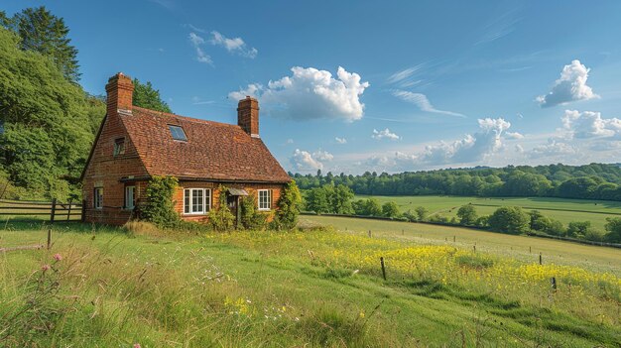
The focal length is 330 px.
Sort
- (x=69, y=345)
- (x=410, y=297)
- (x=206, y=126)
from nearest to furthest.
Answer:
1. (x=69, y=345)
2. (x=410, y=297)
3. (x=206, y=126)

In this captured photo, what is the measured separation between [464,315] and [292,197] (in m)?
19.1

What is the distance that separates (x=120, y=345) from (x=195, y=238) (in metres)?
14.9

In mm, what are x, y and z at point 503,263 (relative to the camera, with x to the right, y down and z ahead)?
(10144, 4694, 17203)

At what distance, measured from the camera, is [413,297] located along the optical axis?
8930mm

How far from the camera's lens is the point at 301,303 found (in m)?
6.36

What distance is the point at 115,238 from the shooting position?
14.5m

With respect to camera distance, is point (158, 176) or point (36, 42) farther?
point (36, 42)

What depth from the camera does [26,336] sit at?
110 inches

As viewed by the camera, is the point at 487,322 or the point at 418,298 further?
the point at 418,298

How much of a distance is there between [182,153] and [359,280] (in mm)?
15673

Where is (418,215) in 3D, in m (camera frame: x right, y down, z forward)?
(24.90, 9.64, 75.69)

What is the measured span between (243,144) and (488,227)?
5547 centimetres

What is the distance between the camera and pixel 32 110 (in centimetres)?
2984

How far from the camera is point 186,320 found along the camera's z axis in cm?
421

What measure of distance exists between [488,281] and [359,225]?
4042cm

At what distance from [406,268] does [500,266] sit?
21.0ft

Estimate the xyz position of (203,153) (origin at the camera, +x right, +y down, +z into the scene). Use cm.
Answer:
(-744, -145, 2283)

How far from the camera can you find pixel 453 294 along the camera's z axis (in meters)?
9.55

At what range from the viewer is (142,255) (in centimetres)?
1030

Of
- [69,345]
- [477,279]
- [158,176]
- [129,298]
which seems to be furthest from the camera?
[158,176]

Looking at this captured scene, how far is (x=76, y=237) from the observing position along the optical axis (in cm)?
1217
